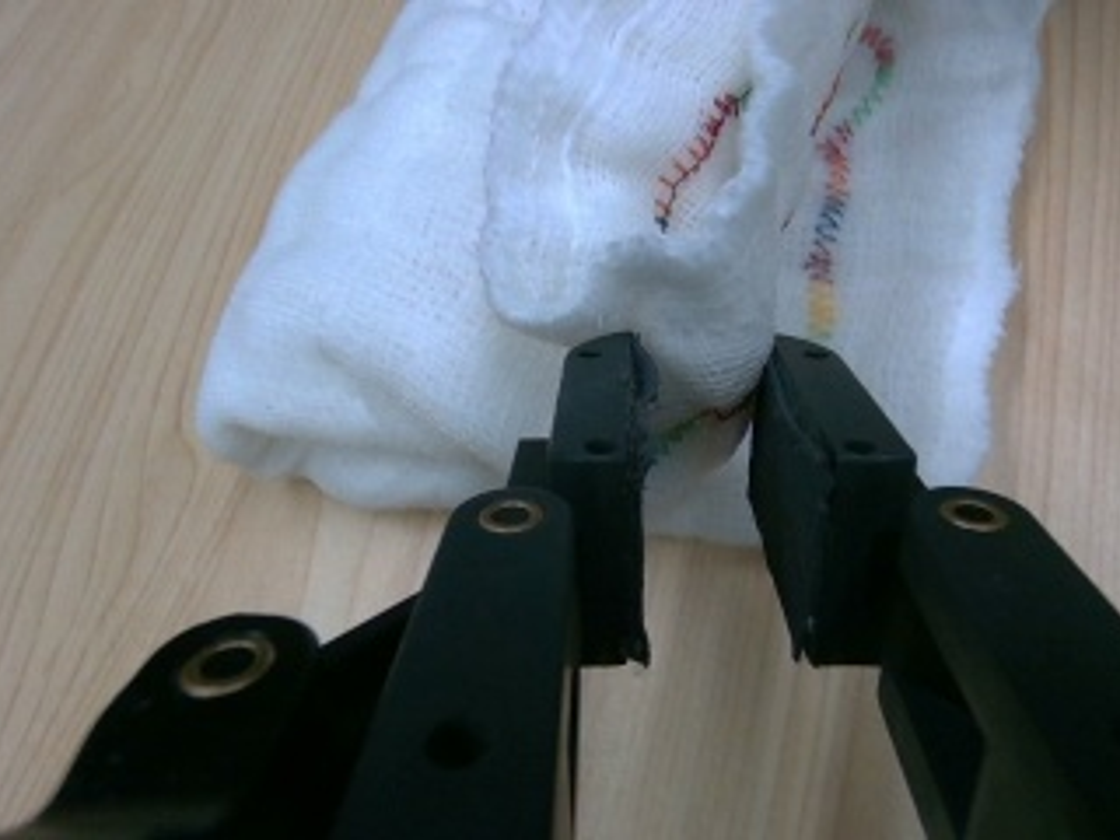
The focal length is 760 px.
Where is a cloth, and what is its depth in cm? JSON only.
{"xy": [708, 176], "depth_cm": 9.2}
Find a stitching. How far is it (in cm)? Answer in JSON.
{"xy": [729, 103], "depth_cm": 9.4}
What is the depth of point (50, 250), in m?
0.196
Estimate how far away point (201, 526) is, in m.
0.156
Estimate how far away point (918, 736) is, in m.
0.068
